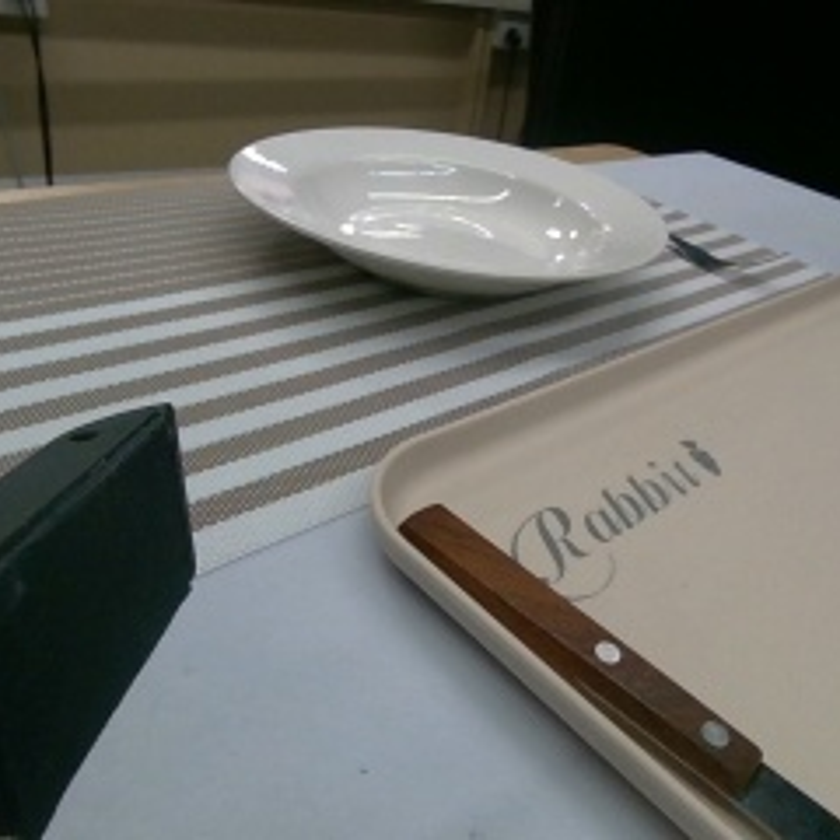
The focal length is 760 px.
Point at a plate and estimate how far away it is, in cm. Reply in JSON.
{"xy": [460, 215], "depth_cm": 42.8}
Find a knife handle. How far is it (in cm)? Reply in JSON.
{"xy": [645, 701], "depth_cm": 16.0}
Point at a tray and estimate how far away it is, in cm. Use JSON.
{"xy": [785, 414], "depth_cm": 30.2}
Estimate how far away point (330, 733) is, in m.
0.158
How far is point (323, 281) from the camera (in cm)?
34.4
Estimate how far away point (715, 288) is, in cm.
41.8
